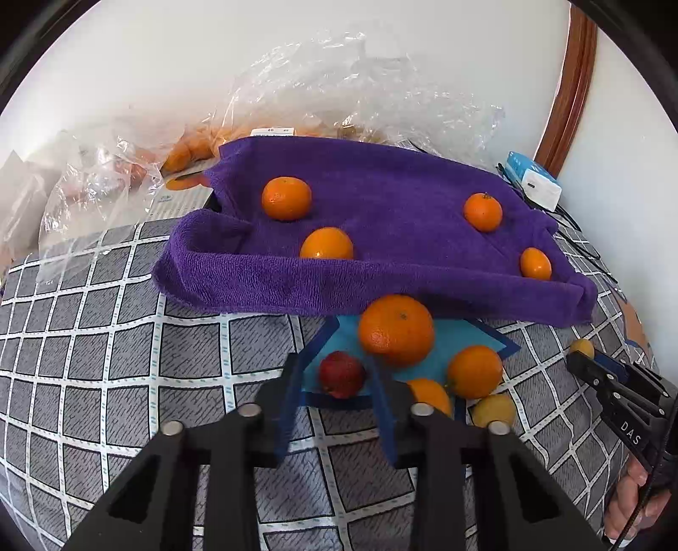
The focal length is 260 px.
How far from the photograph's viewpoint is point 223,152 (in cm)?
23.0

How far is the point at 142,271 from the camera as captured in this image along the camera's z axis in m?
0.152

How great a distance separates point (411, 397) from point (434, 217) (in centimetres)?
19.8

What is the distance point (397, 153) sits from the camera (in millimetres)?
265

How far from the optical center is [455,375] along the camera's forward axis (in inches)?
4.83

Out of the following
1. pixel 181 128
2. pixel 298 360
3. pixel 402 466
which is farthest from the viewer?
pixel 181 128

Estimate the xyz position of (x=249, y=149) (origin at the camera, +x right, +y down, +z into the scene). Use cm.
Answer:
(-8.6, -14.6, 22.4)

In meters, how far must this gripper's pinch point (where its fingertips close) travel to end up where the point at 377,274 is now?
0.050

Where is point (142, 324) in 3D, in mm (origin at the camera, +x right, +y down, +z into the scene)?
(-116, 18, 125)

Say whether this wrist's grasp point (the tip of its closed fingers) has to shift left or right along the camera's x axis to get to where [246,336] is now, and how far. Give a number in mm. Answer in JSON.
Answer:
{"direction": "left", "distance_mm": 48}

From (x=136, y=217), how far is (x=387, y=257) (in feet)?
0.719

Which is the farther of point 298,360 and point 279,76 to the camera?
point 279,76

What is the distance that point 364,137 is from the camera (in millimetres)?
284

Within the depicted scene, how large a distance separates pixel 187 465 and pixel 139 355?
0.299ft

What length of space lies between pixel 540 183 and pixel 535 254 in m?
0.279

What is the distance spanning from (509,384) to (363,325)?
11.0 cm

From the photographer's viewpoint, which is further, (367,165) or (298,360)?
(367,165)

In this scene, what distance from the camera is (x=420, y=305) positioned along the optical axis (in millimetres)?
131

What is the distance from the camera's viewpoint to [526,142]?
40.8cm

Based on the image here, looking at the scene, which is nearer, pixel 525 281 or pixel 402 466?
pixel 402 466

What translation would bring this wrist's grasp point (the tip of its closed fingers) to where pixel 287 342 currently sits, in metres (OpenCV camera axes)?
(-0.025, -0.009, 0.008)

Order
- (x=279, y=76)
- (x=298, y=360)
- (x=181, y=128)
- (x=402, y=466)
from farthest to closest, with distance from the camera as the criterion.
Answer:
(x=279, y=76) > (x=181, y=128) > (x=298, y=360) > (x=402, y=466)

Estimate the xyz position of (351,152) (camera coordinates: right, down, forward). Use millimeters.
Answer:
(18, -158, 260)

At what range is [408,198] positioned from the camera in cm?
24.7

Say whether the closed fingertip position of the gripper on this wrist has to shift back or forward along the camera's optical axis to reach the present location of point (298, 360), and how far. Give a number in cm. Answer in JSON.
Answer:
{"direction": "back", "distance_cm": 2.1}

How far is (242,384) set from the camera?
121mm

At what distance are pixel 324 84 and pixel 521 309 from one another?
0.357 metres
